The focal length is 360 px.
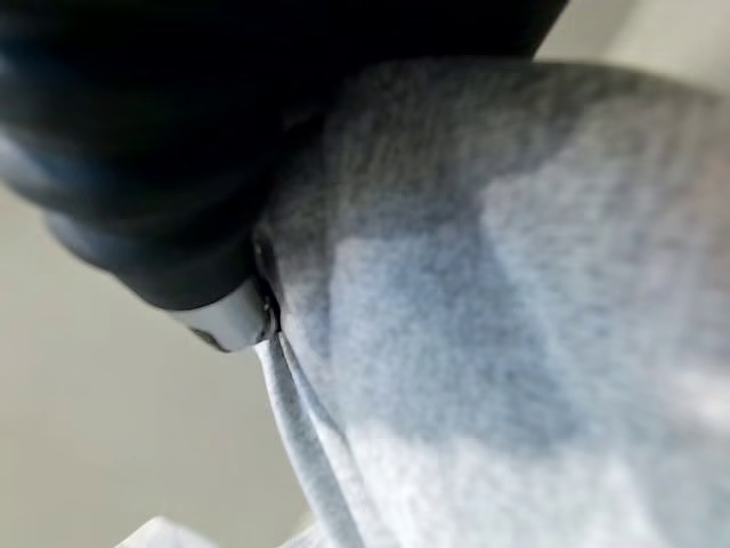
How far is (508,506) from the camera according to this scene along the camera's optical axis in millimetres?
62

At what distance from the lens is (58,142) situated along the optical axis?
4.7 cm

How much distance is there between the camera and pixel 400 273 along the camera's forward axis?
71 mm

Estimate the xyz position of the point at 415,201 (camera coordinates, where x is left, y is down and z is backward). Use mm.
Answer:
(-13, -18, -71)

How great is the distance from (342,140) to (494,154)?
0.03m

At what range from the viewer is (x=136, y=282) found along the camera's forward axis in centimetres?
7.4

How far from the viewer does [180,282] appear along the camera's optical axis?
75 mm

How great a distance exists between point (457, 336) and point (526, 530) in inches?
1.32

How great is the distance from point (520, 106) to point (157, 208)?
2.42 inches

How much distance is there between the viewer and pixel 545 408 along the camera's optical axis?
0.06m

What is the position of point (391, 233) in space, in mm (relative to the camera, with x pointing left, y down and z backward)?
(-9, -12, -72)

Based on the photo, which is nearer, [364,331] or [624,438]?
[624,438]

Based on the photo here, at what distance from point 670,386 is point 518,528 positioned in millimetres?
33

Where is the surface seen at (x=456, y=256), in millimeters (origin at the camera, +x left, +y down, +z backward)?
(-21, -7, -68)

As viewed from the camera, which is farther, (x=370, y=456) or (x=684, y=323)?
(x=370, y=456)

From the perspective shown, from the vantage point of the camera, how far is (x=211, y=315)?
85mm

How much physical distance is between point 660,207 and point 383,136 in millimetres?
46

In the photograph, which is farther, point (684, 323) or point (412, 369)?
point (412, 369)

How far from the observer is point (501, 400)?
6.3cm

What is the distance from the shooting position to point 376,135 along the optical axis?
0.235ft

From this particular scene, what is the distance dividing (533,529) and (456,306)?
0.04 metres
